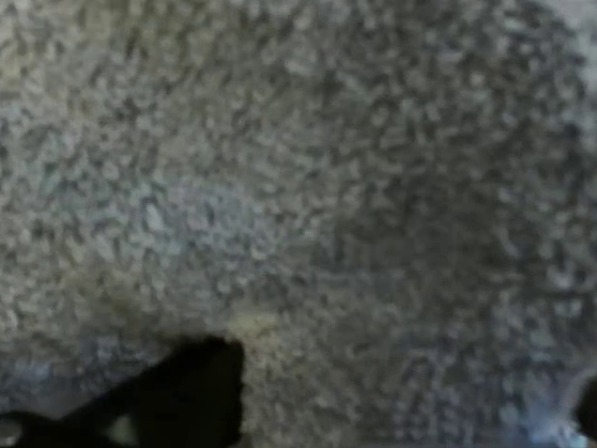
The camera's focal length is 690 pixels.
Q1. the depth at the folded grey towel located at (222, 162) (centimetres)? A rough figure will do. Just the number.
A1. 11

Q2. What depth does the camera see point (521, 7) at (centimetres)? A rough figure will do. Just the number.
A2. 10

Q3. Which one is closer to the lens, point (194, 132) or point (247, 364), in this image?
A3. point (194, 132)

Q4. Given point (385, 390) and point (225, 28), return the one farther from the camera.
A4. point (385, 390)

Q5. What is the distance between the camera and point (97, 166) (centimetres)? A rough figure will do. Just the number.
A5. 11

Q6. Say the depth of point (260, 66). Report lengths in centimetres. A rough figure will do. Just the number.
A6. 10

